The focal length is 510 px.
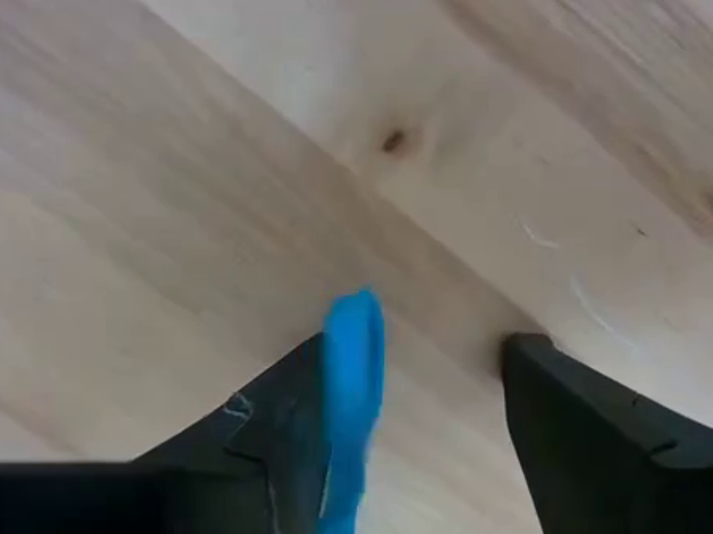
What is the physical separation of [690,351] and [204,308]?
0.101m

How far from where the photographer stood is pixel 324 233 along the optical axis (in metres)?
0.101

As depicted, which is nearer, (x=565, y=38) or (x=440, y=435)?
(x=565, y=38)

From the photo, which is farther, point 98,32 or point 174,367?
point 174,367

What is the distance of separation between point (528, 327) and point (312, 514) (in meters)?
0.055

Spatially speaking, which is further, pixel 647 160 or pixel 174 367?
pixel 174 367

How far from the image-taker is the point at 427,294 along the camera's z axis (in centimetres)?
10.3

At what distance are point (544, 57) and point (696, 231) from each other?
0.146ft

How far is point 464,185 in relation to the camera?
0.315 feet

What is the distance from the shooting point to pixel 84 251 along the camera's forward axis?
0.106m

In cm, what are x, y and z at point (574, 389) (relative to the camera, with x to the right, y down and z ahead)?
(3.3, 1.8, 7.6)

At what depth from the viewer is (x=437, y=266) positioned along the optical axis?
0.101 metres

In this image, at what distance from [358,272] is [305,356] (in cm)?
2.2

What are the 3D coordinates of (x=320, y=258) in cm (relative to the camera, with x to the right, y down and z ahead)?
(-0.7, -0.2, 10.3)

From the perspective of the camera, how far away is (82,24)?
0.302 ft

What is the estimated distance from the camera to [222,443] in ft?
0.202

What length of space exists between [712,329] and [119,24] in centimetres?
12.7

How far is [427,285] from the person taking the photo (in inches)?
4.05

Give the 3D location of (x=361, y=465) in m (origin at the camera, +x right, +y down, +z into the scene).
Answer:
(0.001, 0.043, 0.111)

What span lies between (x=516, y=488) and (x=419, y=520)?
0.080 feet

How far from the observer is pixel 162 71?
9.4cm
